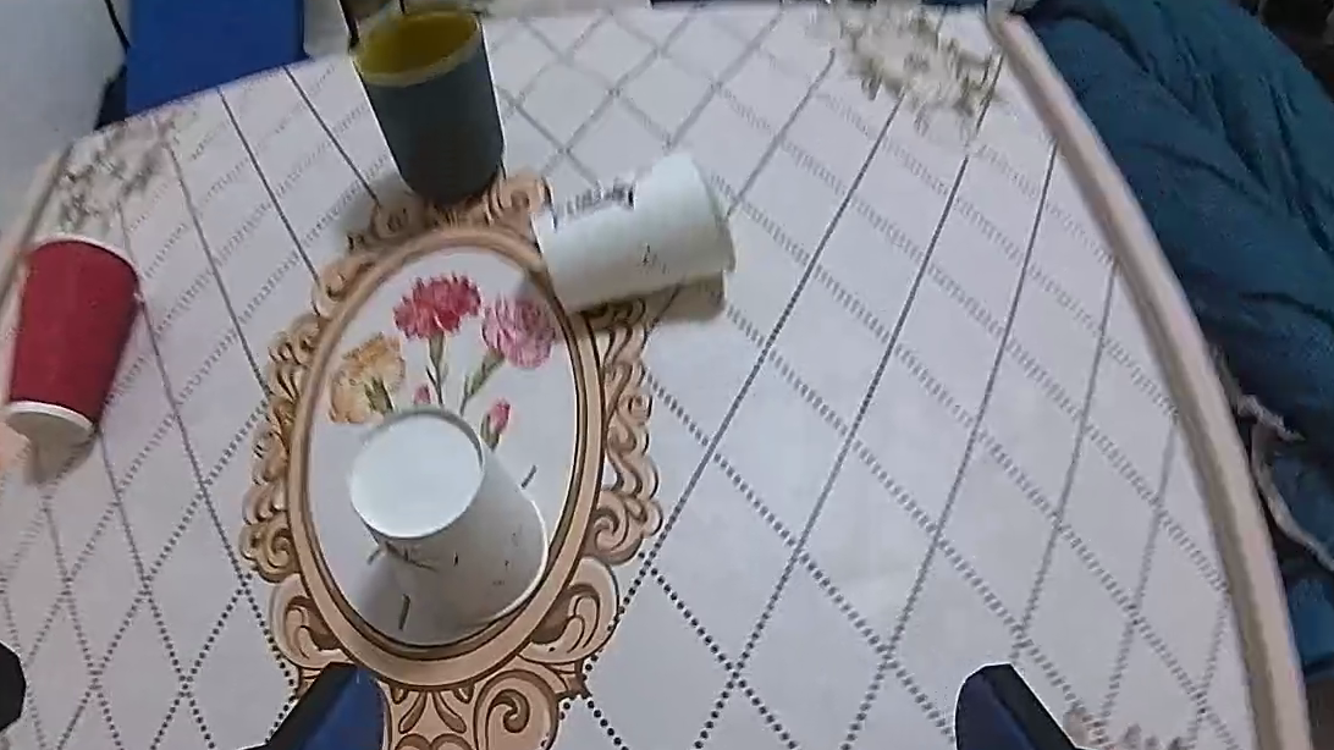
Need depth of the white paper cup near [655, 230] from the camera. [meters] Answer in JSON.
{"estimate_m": 0.359}
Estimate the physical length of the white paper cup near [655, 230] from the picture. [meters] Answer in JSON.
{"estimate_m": 0.091}
